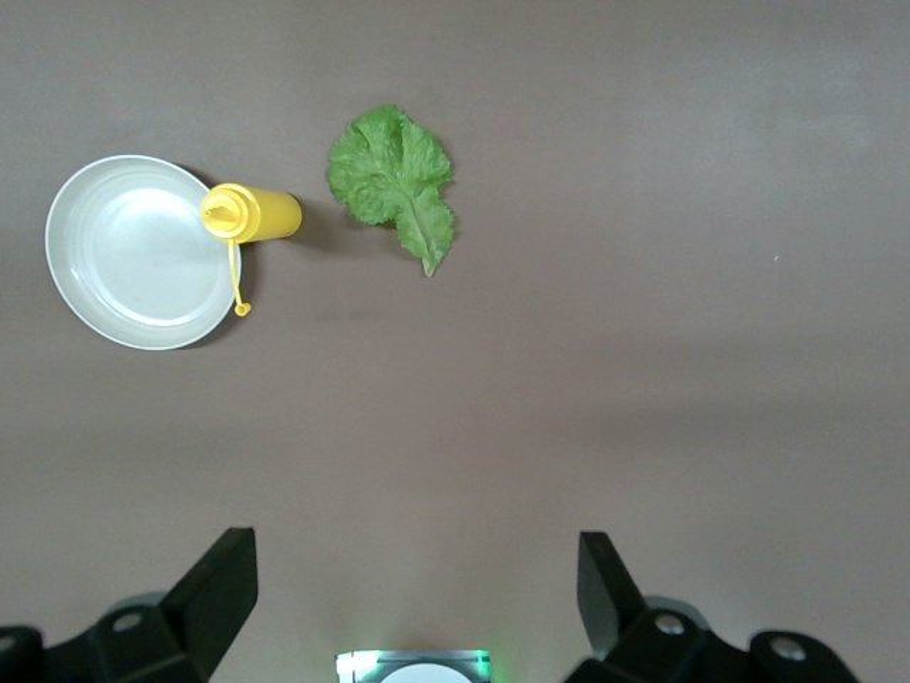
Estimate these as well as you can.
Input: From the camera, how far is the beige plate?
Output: Approximately 58.9 cm
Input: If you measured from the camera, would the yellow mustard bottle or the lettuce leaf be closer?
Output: The yellow mustard bottle
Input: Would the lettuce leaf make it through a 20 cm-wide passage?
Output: Yep
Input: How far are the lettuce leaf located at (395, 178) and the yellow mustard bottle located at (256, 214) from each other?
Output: Approximately 16.3 cm
